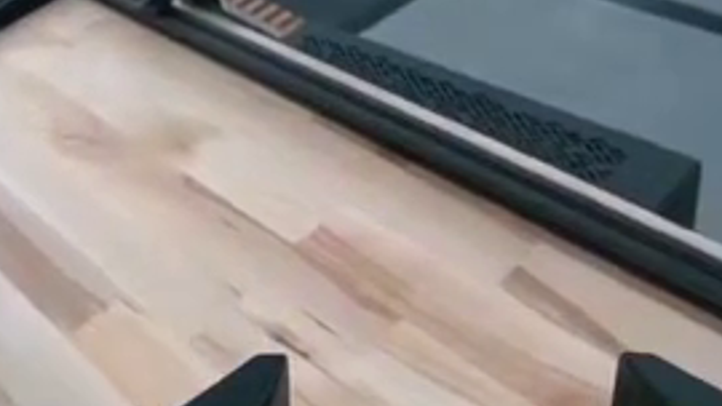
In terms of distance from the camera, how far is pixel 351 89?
607 millimetres

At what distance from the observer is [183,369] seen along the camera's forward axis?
0.47m

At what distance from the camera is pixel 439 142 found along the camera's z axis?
551 mm

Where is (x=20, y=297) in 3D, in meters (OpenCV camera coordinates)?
(-0.209, 0.059, 0.537)

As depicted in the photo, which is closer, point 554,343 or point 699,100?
point 554,343

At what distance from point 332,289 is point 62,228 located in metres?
0.20

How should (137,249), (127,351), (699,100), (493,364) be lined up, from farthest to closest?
(699,100) → (137,249) → (127,351) → (493,364)

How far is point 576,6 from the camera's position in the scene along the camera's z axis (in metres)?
2.14

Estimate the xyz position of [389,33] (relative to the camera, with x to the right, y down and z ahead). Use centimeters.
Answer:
(7.1, -41.6, 218.9)

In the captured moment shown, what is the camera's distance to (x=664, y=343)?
43.1cm

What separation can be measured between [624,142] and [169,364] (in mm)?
611

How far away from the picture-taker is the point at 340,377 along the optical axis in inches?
17.75

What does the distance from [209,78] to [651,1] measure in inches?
66.34

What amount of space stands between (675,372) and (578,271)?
387 mm

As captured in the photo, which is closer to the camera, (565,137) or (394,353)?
(394,353)

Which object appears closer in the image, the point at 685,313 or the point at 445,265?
the point at 685,313

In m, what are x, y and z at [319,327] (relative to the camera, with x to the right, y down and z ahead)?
(-0.022, 0.068, 0.478)

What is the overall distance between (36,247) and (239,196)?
13.6cm

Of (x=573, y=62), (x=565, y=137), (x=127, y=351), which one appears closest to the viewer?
(x=127, y=351)

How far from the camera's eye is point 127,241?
556 mm

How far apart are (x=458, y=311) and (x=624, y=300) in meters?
0.09

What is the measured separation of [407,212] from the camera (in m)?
0.53

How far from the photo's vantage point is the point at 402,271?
0.50m
